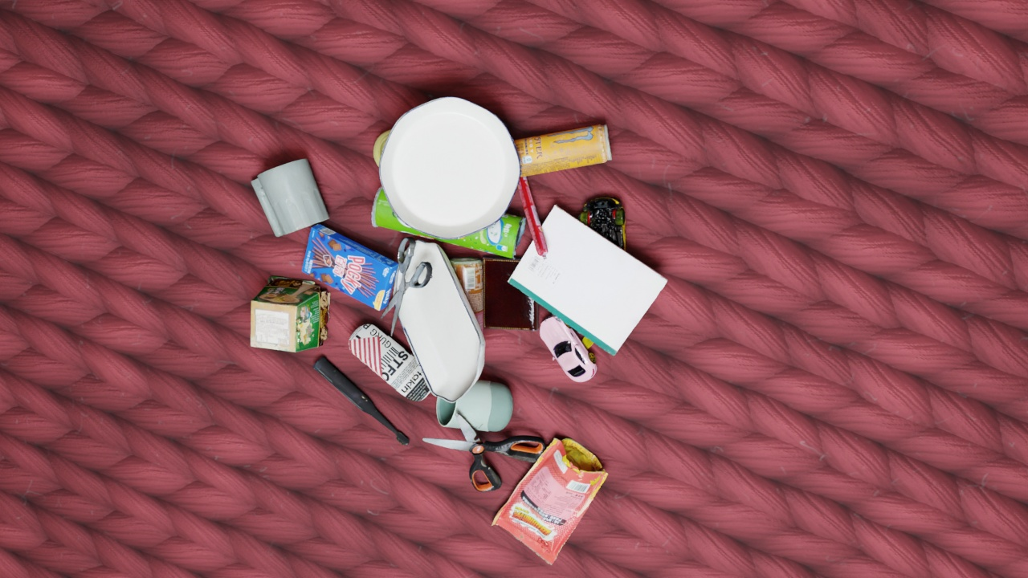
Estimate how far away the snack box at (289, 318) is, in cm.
122.3
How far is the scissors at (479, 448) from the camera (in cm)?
121.3
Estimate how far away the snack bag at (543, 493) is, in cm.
125.2
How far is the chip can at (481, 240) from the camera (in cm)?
117.0
